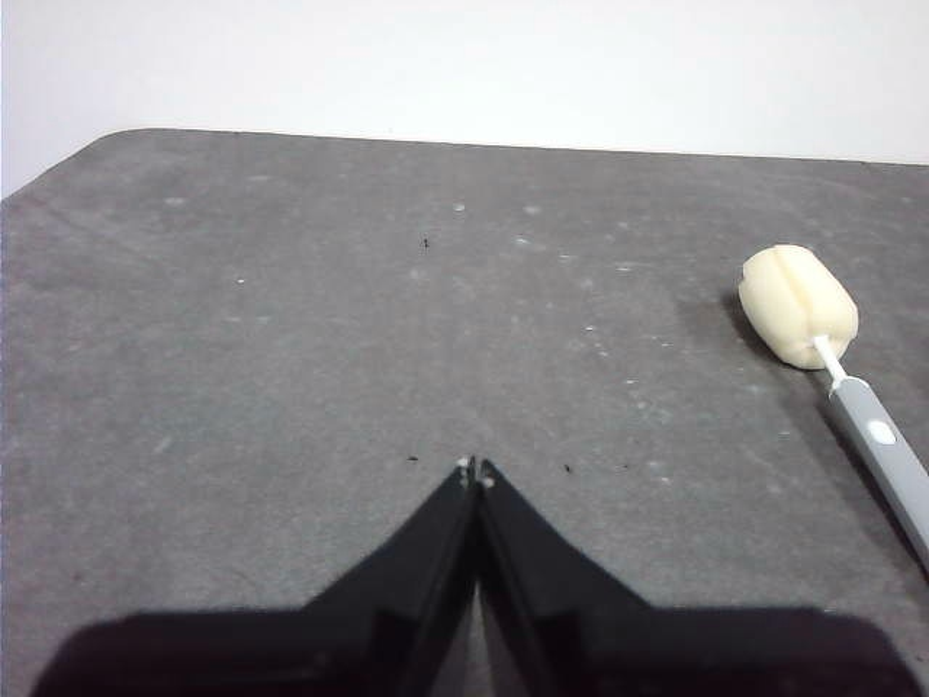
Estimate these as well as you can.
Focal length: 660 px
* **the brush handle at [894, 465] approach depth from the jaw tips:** 16 cm
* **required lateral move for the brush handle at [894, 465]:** right
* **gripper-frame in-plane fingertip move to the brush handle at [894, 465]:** right: 19 cm / down: 8 cm
